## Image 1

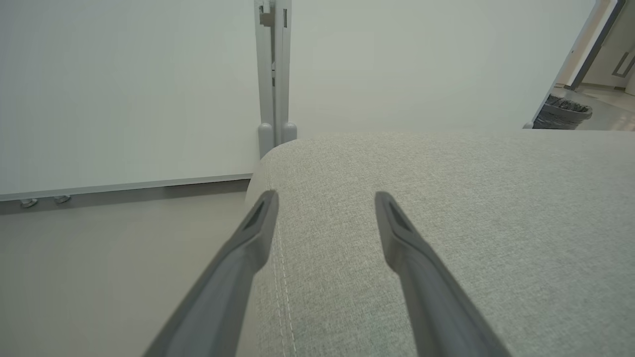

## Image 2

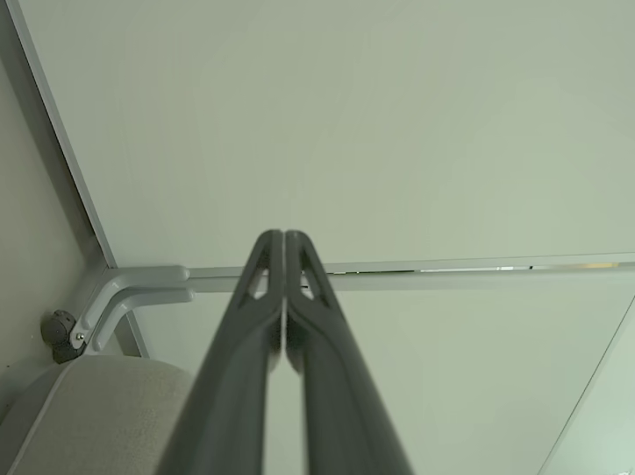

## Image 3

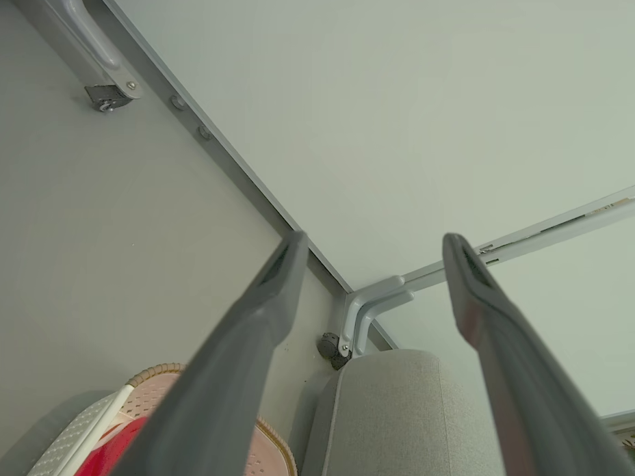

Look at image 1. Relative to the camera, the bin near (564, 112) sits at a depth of 863mm.
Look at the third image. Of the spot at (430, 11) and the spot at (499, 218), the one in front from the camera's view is the spot at (430, 11).
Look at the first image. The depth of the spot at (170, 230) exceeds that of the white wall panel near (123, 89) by 102mm.
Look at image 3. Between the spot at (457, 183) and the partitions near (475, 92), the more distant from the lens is the spot at (457, 183).
